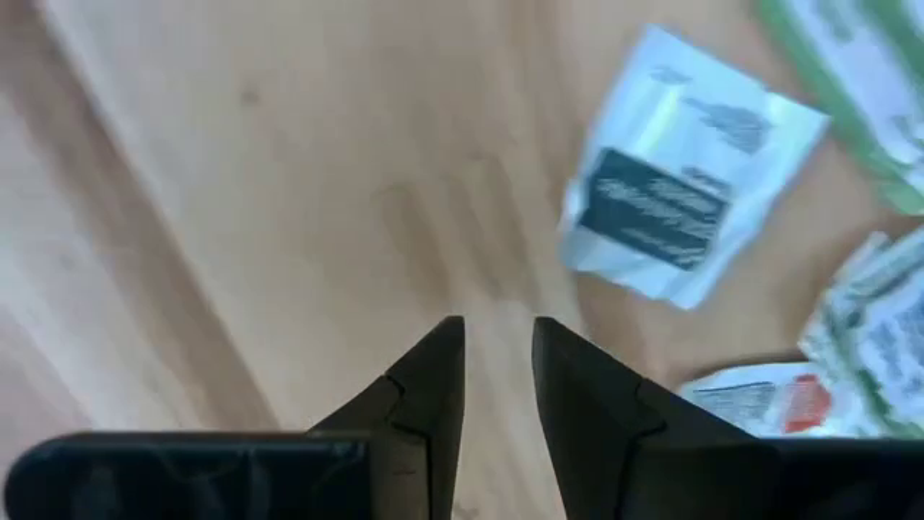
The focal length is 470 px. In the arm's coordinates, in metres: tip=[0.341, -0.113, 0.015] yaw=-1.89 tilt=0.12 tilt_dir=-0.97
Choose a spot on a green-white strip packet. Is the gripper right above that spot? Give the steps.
Green-white strip packet: at (852, 65)
Spot straight below the gripper: (500, 325)
Error right in the image ≈ 0.081 m
Error up in the image ≈ 0.064 m
Image right, in the arm's axes = (cos(yaw), sin(yaw)) = (cos(-1.89), sin(-1.89)) = (-0.314, -0.949)
Image up, in the arm's axes = (-sin(yaw), cos(yaw)) = (0.949, -0.314)
Move = error right × image right + error up × image up = 0.081 × (-0.314, -0.949) + 0.064 × (0.949, -0.314) = (0.035, -0.097) m
Target = tip + move = (0.341, -0.113) + (0.035, -0.097) = (0.376, -0.210) m
Distance to move = √(0.035² + (-0.097)²) = 0.103 m
Lined up (within 0.02 m)? 0.103 ≥ 0.02, so no
